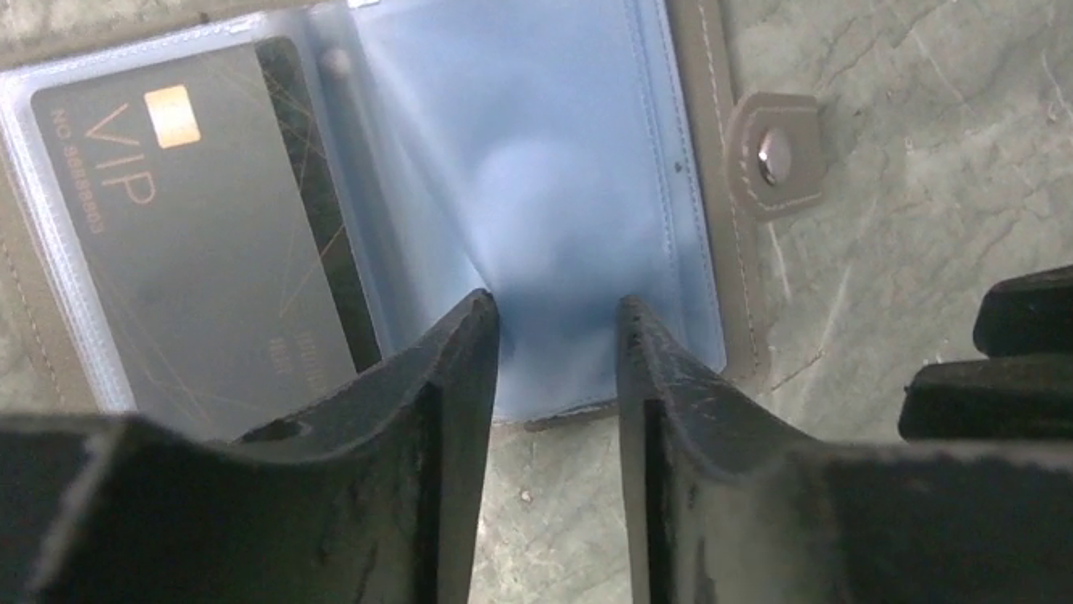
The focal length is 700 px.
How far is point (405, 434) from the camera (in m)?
0.076
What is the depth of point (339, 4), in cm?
14.1
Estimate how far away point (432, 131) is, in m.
0.144
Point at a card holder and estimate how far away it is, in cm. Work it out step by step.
Pixel: (500, 100)
Endpoints: (16, 292), (748, 138)
Span in pixels = √((748 − 16)² + (292 − 138)²) = 748 px
Physical span ≈ 16.6 cm
Depth = focal length × physical span ÷ span in pixels = 700 × 16.6 ÷ 748 = 15.5 cm
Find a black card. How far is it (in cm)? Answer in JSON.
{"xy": [182, 140], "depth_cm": 13.8}
